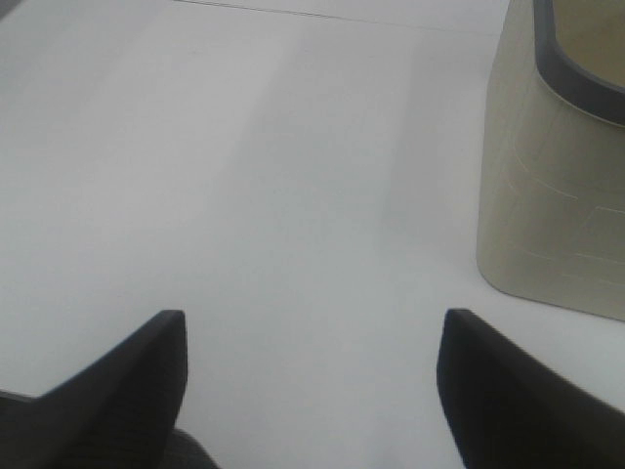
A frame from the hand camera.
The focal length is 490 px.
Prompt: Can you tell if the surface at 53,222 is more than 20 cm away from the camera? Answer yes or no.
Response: yes

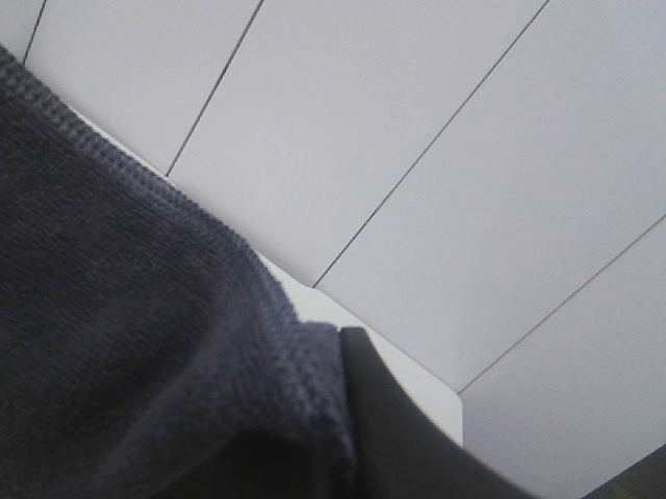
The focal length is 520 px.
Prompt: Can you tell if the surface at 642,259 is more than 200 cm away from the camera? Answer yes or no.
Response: no

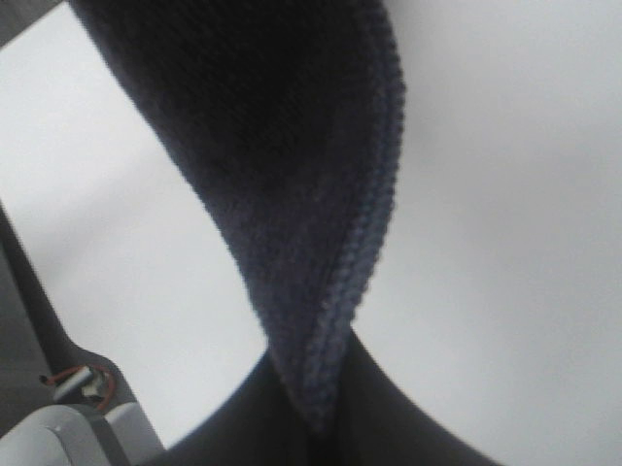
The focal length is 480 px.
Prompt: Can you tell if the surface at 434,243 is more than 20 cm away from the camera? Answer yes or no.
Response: yes

